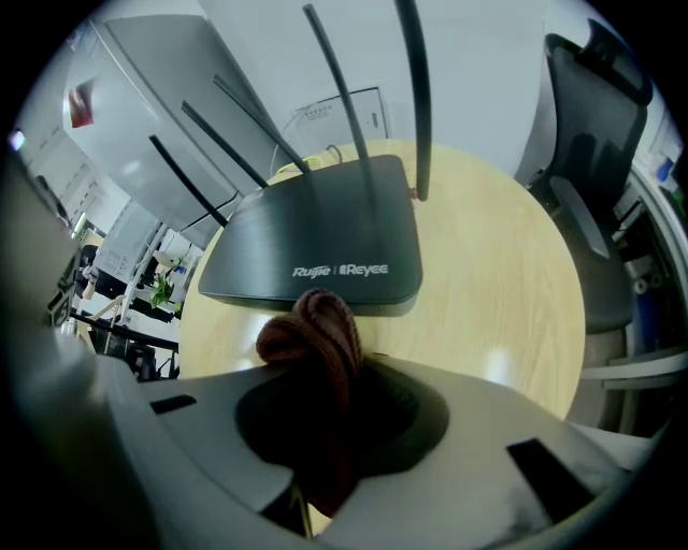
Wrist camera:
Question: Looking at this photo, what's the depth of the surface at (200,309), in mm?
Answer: 208 mm

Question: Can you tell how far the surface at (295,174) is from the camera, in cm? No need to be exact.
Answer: 30 cm

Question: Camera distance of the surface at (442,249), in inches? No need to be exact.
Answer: 5 in

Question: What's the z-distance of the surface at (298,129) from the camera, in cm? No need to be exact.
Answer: 47 cm

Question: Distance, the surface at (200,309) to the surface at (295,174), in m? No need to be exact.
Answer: 0.31 m

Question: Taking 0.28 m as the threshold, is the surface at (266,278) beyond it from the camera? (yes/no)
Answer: no

